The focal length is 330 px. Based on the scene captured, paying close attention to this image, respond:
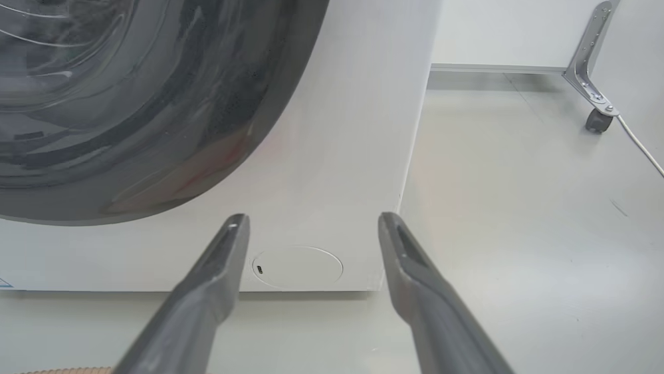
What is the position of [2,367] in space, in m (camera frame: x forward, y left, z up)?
(0.394, 0.453, -0.245)

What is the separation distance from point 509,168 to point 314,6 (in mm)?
664

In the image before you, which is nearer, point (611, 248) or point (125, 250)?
point (125, 250)

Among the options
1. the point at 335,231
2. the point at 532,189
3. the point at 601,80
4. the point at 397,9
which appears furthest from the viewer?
the point at 601,80

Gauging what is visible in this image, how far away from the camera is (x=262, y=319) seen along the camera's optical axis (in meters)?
0.46

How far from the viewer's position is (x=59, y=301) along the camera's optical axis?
1.555 ft

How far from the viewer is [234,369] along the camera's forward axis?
1.334ft

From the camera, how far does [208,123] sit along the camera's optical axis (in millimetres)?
242

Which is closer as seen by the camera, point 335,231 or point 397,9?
point 397,9

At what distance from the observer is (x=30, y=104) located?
0.804 ft

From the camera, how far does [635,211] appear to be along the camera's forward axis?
2.032ft

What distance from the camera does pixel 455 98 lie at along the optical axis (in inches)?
38.11

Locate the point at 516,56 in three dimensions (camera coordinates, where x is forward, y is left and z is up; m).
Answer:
(0.881, -0.480, 0.337)

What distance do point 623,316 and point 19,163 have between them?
748mm

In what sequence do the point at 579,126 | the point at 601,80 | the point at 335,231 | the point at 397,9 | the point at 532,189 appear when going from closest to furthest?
the point at 397,9, the point at 335,231, the point at 532,189, the point at 579,126, the point at 601,80

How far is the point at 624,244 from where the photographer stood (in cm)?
56.2

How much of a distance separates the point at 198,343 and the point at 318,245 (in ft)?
1.08

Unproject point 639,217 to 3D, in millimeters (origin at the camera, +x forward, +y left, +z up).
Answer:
(608, -584, -57)

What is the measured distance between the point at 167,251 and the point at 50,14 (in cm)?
25.8

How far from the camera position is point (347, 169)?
1.045 ft

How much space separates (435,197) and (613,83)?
2.763 ft

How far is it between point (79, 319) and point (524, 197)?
804 millimetres

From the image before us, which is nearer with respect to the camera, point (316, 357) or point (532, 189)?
point (316, 357)
